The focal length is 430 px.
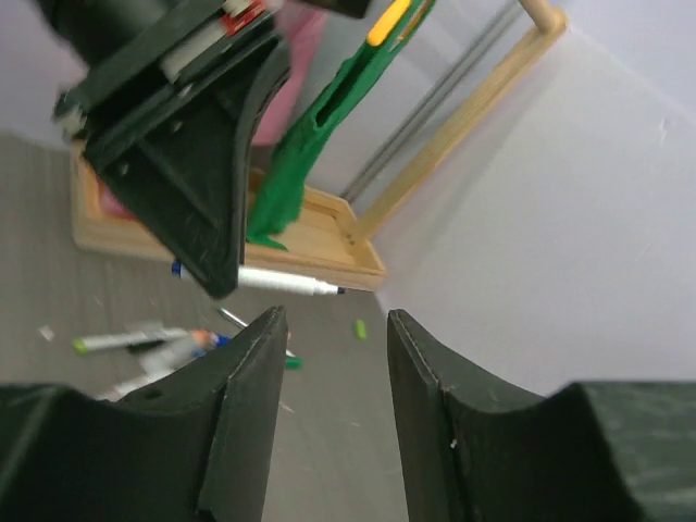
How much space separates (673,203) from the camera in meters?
0.59

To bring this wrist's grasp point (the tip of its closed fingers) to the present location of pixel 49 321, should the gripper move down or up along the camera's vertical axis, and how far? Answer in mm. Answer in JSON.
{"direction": "down", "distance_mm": 41}

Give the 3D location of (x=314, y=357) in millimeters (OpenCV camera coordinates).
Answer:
(-43, 144, 675)

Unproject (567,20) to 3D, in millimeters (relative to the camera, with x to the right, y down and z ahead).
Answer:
(356, -389, 668)

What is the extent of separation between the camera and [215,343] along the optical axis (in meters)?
0.56

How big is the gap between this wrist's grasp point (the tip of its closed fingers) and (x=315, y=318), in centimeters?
59.7

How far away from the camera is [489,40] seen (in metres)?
0.81

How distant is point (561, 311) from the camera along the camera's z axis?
673 millimetres

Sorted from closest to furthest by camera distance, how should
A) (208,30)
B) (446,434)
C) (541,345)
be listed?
(446,434), (208,30), (541,345)

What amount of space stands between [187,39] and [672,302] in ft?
2.20

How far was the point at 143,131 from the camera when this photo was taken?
0.572 ft

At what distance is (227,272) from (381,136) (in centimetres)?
79.1

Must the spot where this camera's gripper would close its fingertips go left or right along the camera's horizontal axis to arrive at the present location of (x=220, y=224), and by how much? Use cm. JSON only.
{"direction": "left", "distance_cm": 5.5}

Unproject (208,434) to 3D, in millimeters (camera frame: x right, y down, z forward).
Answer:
(-20, 25, 63)

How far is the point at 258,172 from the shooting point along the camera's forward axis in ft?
2.67

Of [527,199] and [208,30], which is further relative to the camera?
[527,199]

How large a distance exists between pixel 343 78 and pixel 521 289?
17.92 inches

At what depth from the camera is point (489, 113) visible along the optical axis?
807 mm

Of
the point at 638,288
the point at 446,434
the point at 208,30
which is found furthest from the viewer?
the point at 638,288

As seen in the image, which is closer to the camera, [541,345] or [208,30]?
[208,30]

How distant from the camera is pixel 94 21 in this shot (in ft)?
0.56

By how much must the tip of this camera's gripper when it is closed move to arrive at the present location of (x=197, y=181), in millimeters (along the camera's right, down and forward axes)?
(-64, -57, 45)

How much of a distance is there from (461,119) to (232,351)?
2.544ft

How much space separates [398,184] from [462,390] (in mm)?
819

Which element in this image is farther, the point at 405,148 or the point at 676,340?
the point at 405,148

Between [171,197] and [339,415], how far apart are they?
508 millimetres

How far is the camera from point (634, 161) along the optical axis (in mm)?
630
